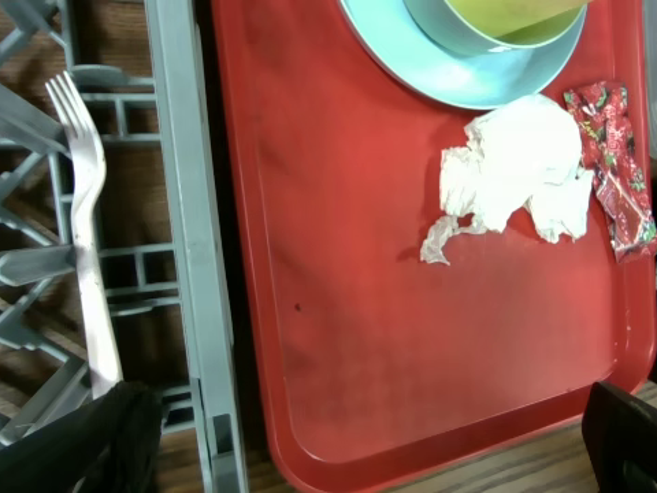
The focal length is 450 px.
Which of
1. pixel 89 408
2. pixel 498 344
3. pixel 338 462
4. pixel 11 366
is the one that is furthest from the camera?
pixel 498 344

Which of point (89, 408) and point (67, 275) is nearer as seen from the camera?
point (89, 408)

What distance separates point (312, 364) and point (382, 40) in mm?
191

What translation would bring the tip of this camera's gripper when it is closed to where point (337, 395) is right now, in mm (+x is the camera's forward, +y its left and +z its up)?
(166, 3, -53)

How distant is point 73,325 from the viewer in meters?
0.226

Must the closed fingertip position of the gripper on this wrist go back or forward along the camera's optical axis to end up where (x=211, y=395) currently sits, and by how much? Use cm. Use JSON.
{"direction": "forward", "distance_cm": 5.1}

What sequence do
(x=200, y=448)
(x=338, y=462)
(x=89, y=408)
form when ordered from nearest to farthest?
(x=89, y=408) < (x=200, y=448) < (x=338, y=462)

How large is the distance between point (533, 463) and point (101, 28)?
1.241ft

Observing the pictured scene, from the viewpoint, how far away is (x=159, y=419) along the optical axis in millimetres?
104

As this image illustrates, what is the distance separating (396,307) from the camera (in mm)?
269

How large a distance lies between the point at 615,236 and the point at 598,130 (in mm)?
79

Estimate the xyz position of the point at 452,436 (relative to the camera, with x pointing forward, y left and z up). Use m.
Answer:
(0.280, -0.081, -0.123)

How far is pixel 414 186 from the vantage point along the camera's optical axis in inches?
10.62

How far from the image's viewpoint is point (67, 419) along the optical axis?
0.255ft

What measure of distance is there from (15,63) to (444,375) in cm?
28.2

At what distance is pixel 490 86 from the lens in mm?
275

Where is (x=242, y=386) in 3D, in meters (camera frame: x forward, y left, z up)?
(0.247, 0.046, -0.077)

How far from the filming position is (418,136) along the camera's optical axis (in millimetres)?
270

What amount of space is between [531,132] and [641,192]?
122mm

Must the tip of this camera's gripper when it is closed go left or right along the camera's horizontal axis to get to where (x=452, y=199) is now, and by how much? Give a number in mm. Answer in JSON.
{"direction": "right", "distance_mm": 67}

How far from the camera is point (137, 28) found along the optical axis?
22.9 cm

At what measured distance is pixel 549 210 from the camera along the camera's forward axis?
278 mm

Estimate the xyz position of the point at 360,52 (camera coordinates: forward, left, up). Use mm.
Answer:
(258, -19, 113)

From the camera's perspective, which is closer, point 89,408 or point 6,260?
point 89,408

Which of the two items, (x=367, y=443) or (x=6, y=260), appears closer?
(x=6, y=260)

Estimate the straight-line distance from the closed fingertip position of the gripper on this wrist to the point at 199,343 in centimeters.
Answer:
6.9

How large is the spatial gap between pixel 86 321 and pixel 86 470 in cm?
12.8
